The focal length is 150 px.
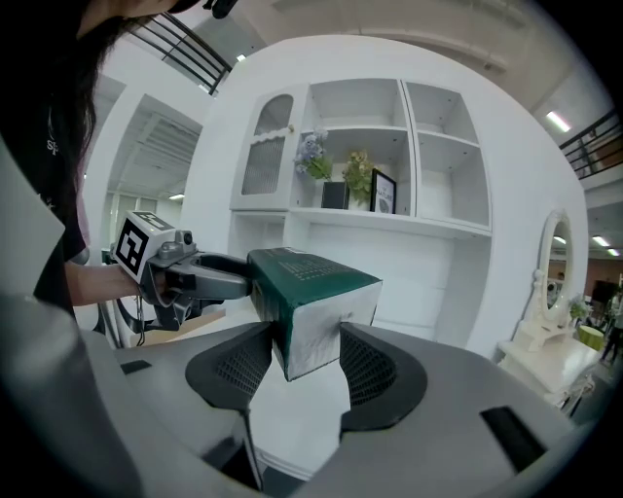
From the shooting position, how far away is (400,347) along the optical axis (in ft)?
0.20

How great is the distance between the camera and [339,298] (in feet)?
0.32

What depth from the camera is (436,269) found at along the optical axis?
55.7 cm

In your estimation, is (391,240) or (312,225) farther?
(312,225)

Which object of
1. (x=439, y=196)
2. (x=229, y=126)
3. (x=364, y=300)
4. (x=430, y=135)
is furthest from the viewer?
(x=229, y=126)

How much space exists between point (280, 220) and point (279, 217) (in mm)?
56

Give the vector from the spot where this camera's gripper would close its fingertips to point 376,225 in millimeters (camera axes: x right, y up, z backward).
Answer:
(266, 142, -451)

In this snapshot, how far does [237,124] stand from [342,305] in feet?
5.11

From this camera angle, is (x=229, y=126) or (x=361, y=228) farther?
(x=229, y=126)

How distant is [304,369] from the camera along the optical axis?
98mm

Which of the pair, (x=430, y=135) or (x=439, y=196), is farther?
(x=439, y=196)

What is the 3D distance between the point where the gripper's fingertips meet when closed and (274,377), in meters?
0.51

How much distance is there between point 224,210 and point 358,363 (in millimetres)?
1175

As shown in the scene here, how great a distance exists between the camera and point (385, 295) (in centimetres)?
63.4

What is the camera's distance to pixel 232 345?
0.214 feet

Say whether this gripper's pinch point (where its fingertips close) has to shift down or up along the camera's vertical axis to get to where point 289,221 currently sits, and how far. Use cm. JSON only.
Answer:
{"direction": "up", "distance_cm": 14.8}

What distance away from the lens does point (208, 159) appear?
1091mm

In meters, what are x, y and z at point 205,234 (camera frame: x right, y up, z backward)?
(-0.868, 0.102, -1.059)

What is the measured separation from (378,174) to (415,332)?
29.65 inches

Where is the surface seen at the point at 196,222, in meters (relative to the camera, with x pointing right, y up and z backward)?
(-1.037, 0.226, -1.119)

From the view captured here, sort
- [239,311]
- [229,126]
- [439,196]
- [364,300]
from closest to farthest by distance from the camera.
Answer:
[364,300] < [439,196] < [239,311] < [229,126]

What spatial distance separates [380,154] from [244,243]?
2.489 feet

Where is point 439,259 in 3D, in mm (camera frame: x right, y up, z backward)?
(591, -55, -553)

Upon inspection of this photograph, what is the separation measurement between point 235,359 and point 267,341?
3.7 centimetres

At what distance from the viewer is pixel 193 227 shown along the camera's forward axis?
1.14 meters

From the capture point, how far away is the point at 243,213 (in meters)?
0.59

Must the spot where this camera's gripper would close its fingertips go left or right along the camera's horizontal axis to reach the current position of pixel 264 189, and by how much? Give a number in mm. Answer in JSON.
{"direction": "left", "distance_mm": 179}
